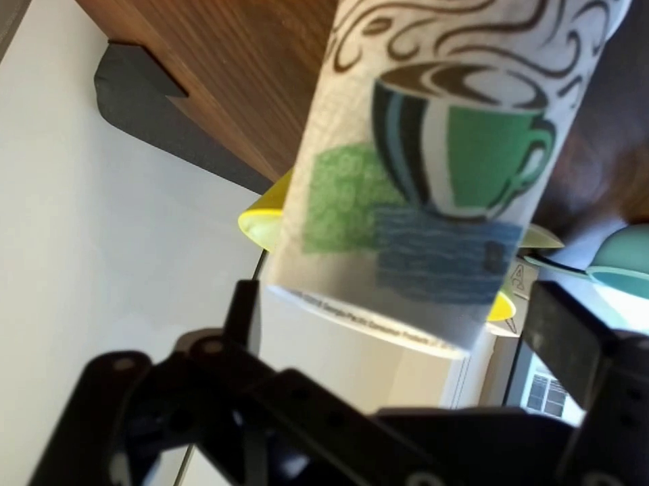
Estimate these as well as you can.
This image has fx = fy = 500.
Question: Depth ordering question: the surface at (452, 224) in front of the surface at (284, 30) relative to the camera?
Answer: yes

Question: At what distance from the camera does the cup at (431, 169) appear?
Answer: ~115 millimeters

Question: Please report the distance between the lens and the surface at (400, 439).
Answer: ~78 millimeters

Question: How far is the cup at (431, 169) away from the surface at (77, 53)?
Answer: ~1683 millimeters

